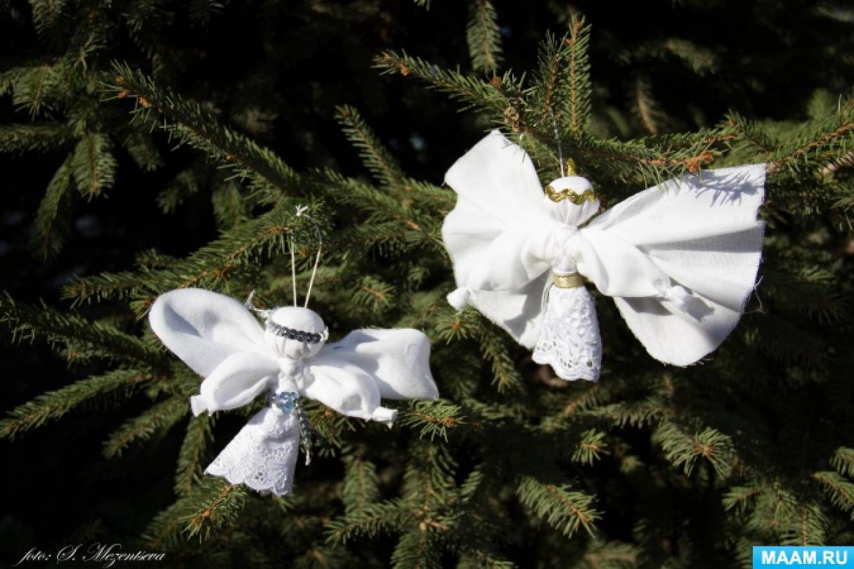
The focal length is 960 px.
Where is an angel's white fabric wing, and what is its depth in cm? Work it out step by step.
Location: (497, 234)
Opposite edges: (488, 135), (521, 344)
Size in the image = √((521 − 488)² + (344 − 135)²) = 212 px
Actual size ≈ 10.8 cm
Depth = focal length × actual size / size in the image = 960 × 10.8 / 212 = 48.9 cm
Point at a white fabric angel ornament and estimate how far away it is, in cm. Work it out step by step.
Location: (614, 251)
Opposite edges: (445, 241), (755, 271)
Size in the image = √((755 − 445)² + (271 − 241)²) = 311 px
Actual size ≈ 15.5 cm
Depth = focal length × actual size / size in the image = 960 × 15.5 / 311 = 47.8 cm
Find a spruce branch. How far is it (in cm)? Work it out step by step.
Location: (205, 134)
Opposite edges: (112, 72), (301, 192)
Size in the image = √((301 − 112)² + (192 − 72)²) = 224 px
Actual size ≈ 12.2 cm
Depth = focal length × actual size / size in the image = 960 × 12.2 / 224 = 52.3 cm
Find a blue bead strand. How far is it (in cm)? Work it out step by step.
Location: (300, 413)
Opposite edges: (283, 392), (310, 463)
Size in the image = √((310 − 283)² + (463 − 392)²) = 76 px
Actual size ≈ 3.8 cm
Depth = focal length × actual size / size in the image = 960 × 3.8 / 76 = 48.0 cm
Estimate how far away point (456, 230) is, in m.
0.49
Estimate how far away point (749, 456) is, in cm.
60.9
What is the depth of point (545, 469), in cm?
58.0
